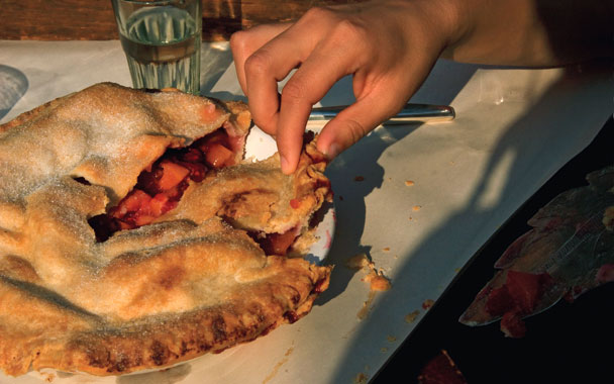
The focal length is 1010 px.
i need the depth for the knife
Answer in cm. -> 71.5
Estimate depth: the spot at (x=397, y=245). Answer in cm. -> 61.5
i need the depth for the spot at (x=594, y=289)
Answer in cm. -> 56.0
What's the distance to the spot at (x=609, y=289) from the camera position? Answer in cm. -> 55.8
